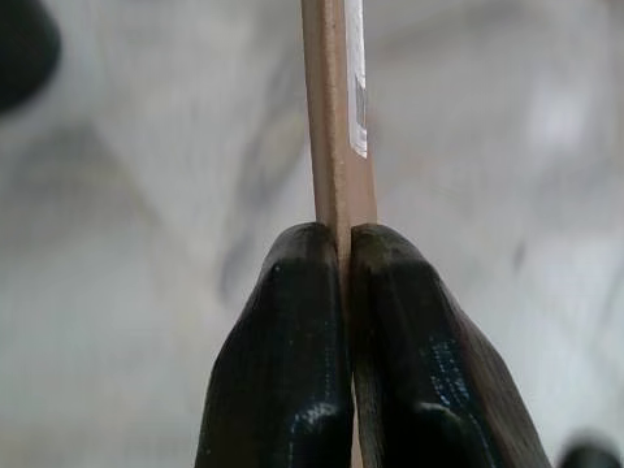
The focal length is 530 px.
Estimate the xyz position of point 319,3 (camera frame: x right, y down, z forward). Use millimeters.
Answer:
(1, -40, 89)

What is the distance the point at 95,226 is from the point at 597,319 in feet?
2.295

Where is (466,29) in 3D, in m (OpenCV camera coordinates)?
(0.244, -0.325, 0.823)

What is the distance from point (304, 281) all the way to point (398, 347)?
0.049 feet

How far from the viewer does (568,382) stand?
2.101 ft

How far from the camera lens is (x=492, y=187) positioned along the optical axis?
730 millimetres

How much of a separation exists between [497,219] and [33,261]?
2.222ft

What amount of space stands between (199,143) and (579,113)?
0.571m

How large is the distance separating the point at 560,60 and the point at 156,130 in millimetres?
637

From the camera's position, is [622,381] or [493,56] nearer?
[622,381]

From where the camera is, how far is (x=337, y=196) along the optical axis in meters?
0.089

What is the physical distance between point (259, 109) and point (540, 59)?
442 mm

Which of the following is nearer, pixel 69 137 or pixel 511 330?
pixel 511 330

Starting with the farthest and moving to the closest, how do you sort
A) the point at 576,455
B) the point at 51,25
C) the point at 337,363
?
the point at 51,25
the point at 576,455
the point at 337,363

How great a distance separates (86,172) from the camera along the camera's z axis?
80.9 centimetres

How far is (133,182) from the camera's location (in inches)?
31.38

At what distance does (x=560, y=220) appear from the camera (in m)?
0.707

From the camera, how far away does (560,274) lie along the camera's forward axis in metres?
0.678

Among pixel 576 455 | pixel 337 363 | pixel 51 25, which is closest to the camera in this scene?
pixel 337 363

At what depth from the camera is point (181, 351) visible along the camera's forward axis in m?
0.710

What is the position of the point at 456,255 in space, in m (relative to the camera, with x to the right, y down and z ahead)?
(0.187, 0.027, 0.692)

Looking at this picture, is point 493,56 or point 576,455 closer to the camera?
point 576,455

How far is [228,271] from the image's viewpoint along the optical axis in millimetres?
733
